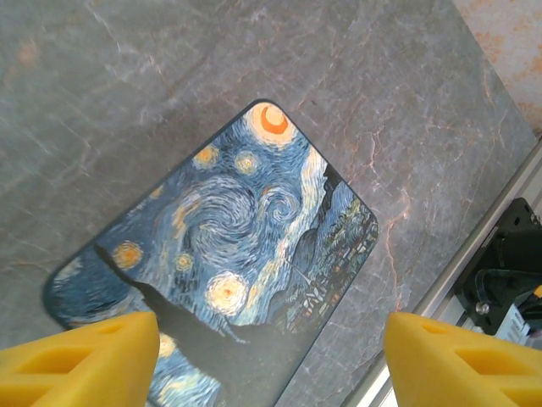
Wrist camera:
Which is farther from the spot the photo was taken from, point (342, 188) or the box @ (237, 220)?
point (342, 188)
How far from the box @ (237, 220) is point (342, 188) (cm)? Leave out the unit.
8.2
Give me the direct distance from point (205, 235) to point (469, 37). I need it in cm. Leave out the unit.
54.1
camera to point (361, 24) distance pls
I need it in cm. Leave out the unit.
39.7
Compared with point (410, 204), is point (152, 178) closer to the camera? True or false?
True.
